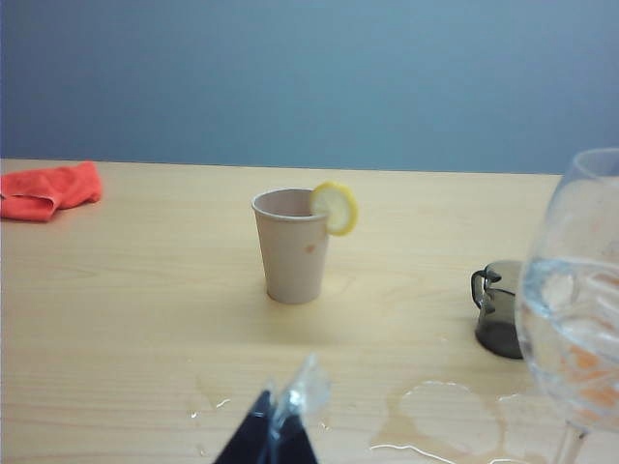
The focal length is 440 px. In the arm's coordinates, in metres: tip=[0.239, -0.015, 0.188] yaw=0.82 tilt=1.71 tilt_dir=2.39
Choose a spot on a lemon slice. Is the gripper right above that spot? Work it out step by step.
Lemon slice: at (336, 208)
Where the gripper would land: below the image
Gap right in the image ≈ 0.022 m
Gap up in the image ≈ 0.274 m
Image right, in the arm's axes = (cos(yaw), sin(yaw)) = (cos(0.82), sin(0.82)) = (0.682, 0.731)
Image up, in the arm's axes = (-sin(yaw), cos(yaw)) = (-0.731, 0.682)
Move = gap right × image right + gap up × image up = 0.022 × (0.682, 0.731) + 0.274 × (-0.731, 0.682) = (-0.185, 0.203) m
Goal = tip + move = (0.239, -0.015) + (-0.185, 0.203) = (0.054, 0.188) m
Distance to move = √((-0.185)² + 0.203²) = 0.275 m
Lined up (within 0.02 m)? 0.275 ≥ 0.02, so no
